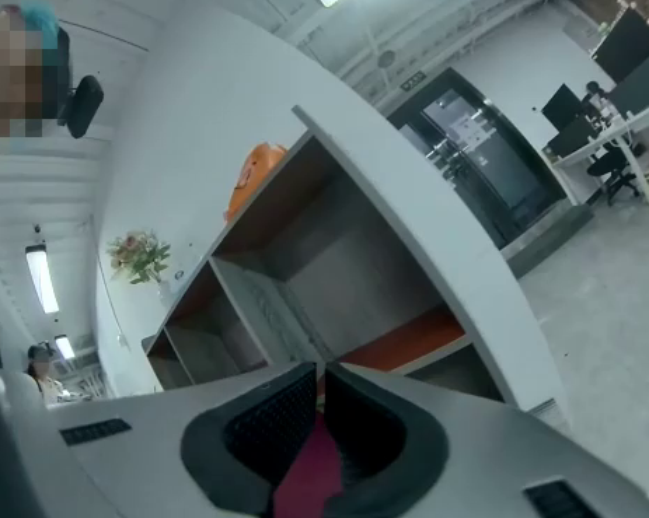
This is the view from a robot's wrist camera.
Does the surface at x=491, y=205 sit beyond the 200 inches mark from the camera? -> No.
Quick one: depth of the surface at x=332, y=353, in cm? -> Around 39.9 centimetres.
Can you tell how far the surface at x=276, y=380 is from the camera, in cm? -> Around 8.1 centimetres.
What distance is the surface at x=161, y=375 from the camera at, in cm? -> Around 58.8 centimetres.
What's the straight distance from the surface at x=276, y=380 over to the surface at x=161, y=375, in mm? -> Around 840 millimetres.
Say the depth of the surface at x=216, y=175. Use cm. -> Around 47.9 centimetres.
